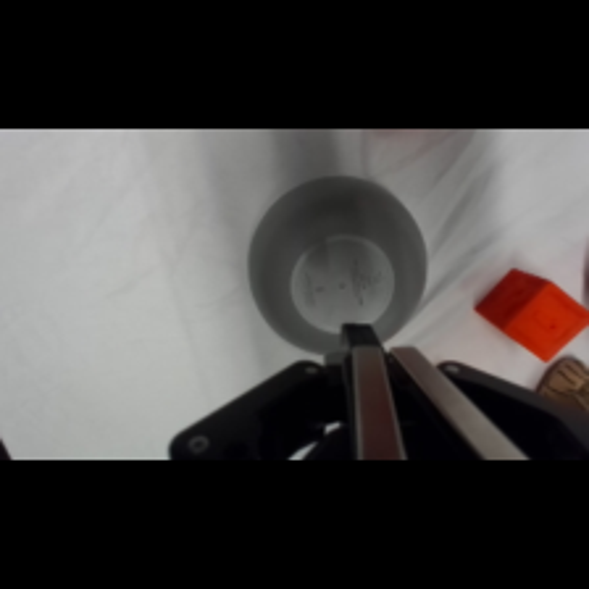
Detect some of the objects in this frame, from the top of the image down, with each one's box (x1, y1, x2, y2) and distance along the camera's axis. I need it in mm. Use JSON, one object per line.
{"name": "gray metal cup", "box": [250, 176, 426, 355], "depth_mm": 257}
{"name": "orange cube", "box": [476, 271, 589, 360], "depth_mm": 282}
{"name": "brown patterned object", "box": [536, 358, 589, 413], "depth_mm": 339}

